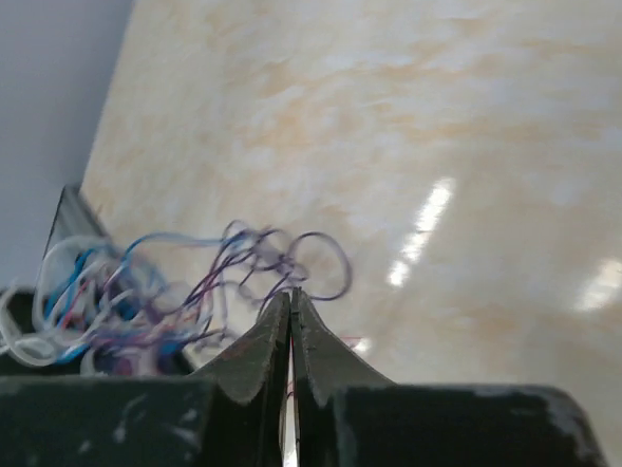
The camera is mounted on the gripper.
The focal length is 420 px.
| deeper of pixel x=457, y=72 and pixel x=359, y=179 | pixel x=359, y=179 |
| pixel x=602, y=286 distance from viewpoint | 16.9 cm |
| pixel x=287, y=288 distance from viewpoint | 28.7 cm |
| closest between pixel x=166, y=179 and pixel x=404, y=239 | pixel x=404, y=239 |
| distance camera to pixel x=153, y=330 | 38.9 cm |
